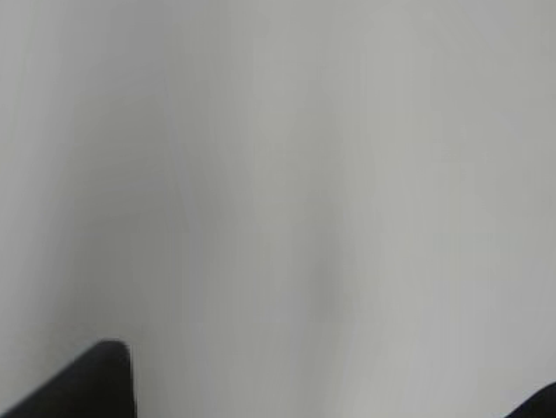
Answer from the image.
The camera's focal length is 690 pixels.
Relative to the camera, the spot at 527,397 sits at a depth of 13.2 in.
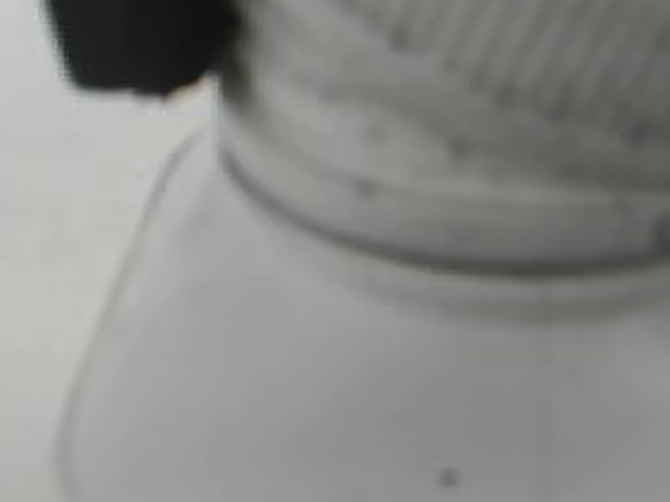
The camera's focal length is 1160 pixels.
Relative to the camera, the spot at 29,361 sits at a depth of 9.0 in.
